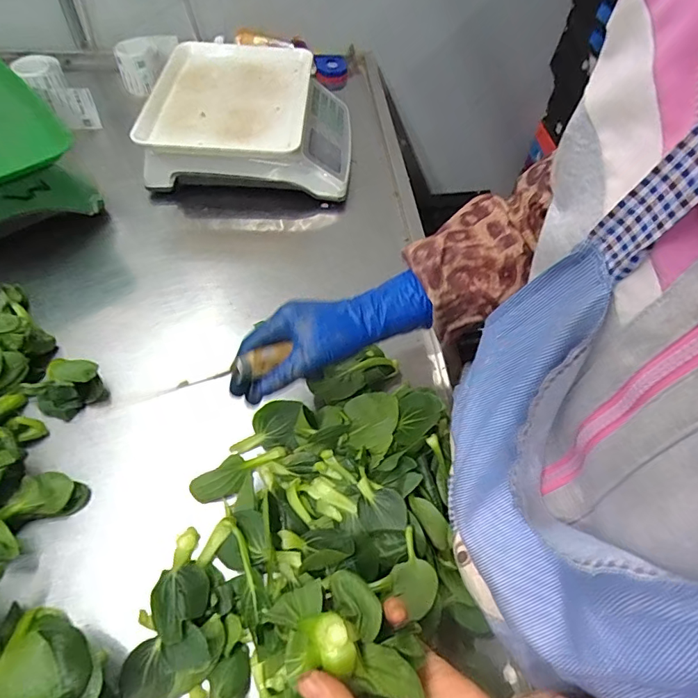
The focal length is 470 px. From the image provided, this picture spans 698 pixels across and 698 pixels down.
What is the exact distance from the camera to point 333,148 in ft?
2.229

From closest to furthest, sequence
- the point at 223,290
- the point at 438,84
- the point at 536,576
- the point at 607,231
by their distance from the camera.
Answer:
the point at 607,231
the point at 536,576
the point at 223,290
the point at 438,84

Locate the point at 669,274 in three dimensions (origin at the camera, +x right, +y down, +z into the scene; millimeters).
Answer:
(124, -29, 183)

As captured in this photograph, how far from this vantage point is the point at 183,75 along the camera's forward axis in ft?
2.188

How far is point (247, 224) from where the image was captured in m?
0.697

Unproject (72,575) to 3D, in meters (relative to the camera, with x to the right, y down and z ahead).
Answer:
(-0.229, 0.188, 0.392)

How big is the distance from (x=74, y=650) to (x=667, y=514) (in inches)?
13.82

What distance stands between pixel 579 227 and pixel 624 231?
36 millimetres

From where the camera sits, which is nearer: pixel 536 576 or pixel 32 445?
pixel 536 576

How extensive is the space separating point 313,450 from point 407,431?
0.283ft

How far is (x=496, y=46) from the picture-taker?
1027 millimetres

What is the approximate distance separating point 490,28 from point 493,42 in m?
0.027

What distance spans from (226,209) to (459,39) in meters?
0.680

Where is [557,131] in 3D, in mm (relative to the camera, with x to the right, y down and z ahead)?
(451, -470, 1023)

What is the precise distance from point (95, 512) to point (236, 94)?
1.836 feet

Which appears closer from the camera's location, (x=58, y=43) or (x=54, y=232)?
(x=54, y=232)

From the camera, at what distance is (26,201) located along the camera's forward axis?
554 millimetres

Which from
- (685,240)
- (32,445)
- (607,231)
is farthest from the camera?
(32,445)

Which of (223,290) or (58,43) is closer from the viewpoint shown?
(223,290)

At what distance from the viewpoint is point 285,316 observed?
386 mm

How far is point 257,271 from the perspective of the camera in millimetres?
614

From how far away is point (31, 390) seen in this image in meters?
0.469

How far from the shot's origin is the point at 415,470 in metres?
0.374
